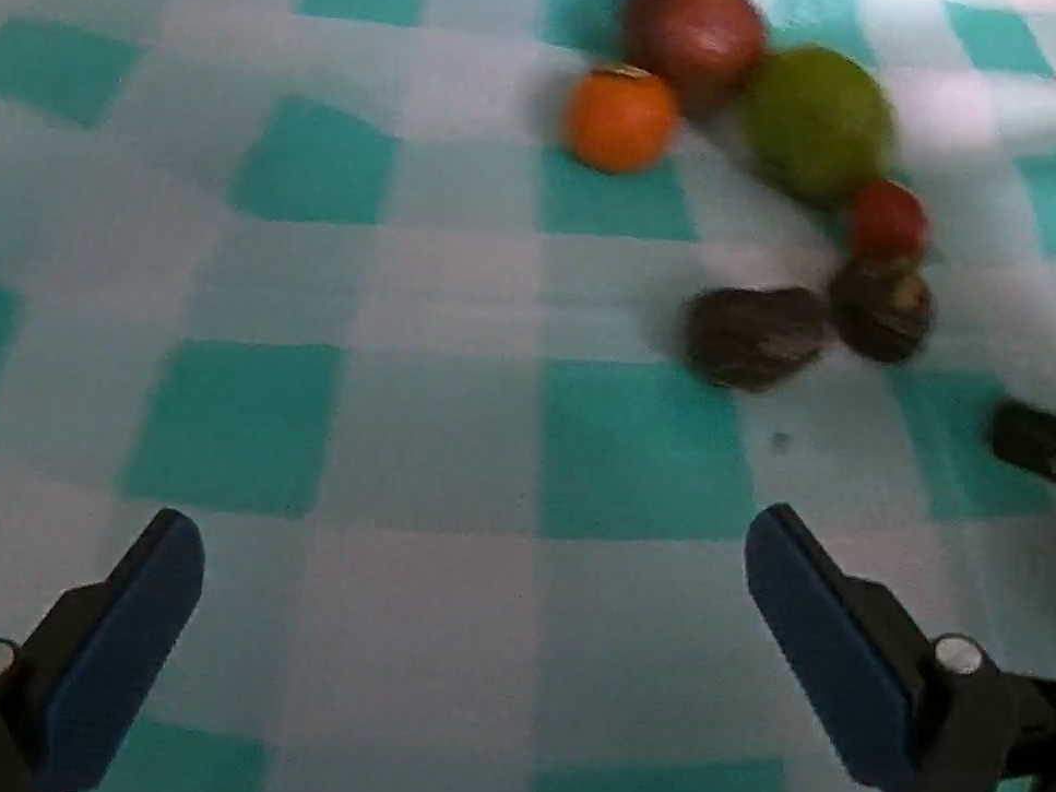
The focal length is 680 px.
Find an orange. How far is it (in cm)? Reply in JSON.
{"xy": [617, 118], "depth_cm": 23.2}
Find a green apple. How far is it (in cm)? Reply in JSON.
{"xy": [816, 139], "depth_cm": 21.5}
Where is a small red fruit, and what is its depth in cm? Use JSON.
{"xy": [887, 221], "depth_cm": 20.2}
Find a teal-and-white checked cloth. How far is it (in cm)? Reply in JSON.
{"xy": [283, 420], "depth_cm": 17.3}
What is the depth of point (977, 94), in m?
0.247
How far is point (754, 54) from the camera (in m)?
0.233
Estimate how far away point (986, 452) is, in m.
0.164
